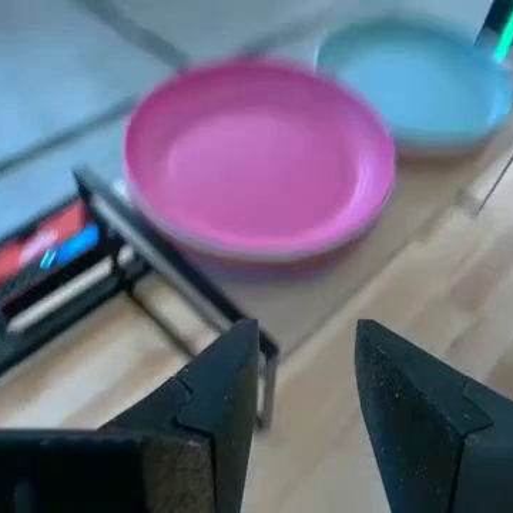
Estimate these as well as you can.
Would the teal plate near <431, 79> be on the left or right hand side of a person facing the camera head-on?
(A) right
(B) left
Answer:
B
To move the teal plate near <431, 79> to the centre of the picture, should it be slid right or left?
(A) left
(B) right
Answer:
A
